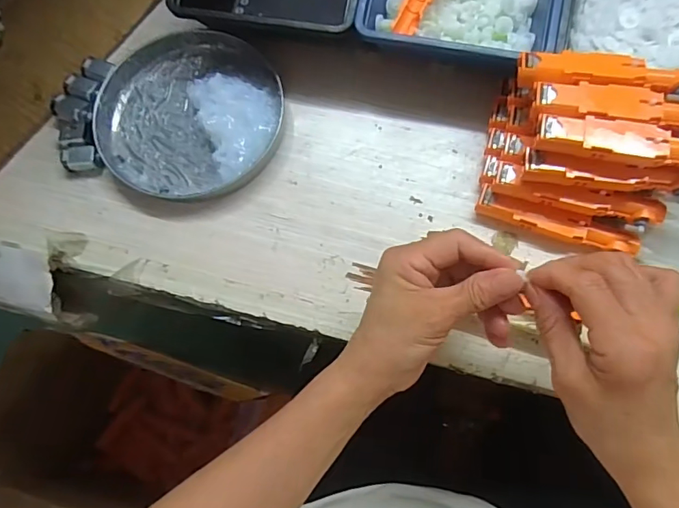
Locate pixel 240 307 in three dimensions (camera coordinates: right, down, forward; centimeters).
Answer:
(-7.1, 3.9, 37.1)

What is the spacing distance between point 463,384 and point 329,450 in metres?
0.290

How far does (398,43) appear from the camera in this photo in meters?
0.360

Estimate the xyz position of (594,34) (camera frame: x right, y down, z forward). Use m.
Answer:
(0.197, -0.170, 0.348)

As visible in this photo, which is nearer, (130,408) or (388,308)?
(388,308)

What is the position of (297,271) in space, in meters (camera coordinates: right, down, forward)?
(-0.029, 0.013, 0.374)

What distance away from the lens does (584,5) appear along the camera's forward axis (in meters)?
0.350

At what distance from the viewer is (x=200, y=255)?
38.9 centimetres

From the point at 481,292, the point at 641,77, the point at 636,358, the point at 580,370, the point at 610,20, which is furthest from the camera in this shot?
the point at 610,20

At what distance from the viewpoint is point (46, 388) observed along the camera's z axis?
788 millimetres

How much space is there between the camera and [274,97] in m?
0.404

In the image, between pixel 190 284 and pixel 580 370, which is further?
pixel 190 284

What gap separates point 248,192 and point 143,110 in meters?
0.116

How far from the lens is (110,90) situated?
421 mm

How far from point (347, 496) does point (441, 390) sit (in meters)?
0.182

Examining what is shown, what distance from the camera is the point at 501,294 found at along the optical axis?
254mm

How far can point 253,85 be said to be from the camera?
0.410m

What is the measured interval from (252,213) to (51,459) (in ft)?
2.200

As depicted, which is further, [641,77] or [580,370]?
[641,77]

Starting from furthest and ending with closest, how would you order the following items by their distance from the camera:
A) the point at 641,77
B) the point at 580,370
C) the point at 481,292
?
the point at 641,77 → the point at 481,292 → the point at 580,370

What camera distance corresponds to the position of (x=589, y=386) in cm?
21.7

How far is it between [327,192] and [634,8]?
0.279m

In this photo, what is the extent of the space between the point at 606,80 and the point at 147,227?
1.148ft
